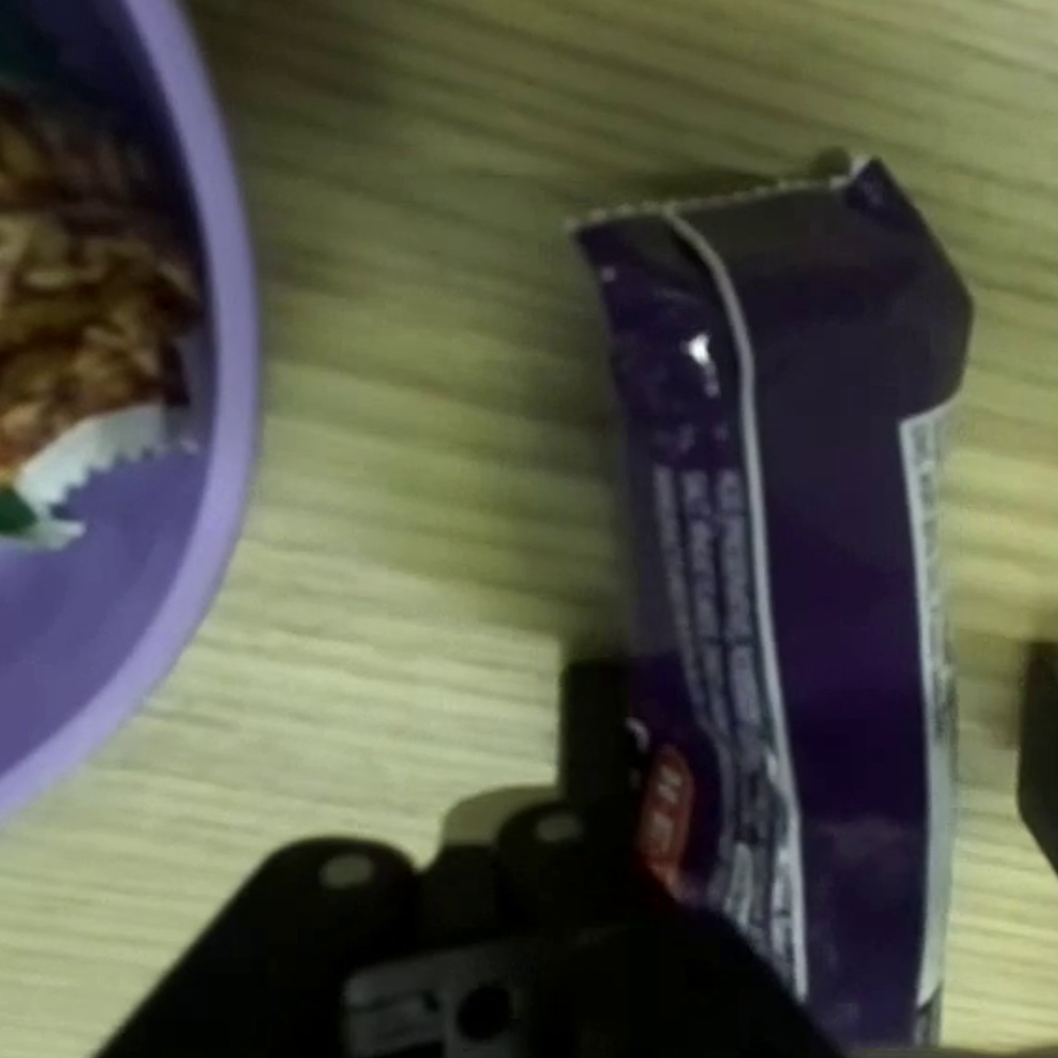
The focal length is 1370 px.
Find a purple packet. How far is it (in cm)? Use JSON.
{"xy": [782, 288], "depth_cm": 12.0}
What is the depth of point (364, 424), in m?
0.150
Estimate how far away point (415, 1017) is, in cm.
10.9
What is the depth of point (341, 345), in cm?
14.6
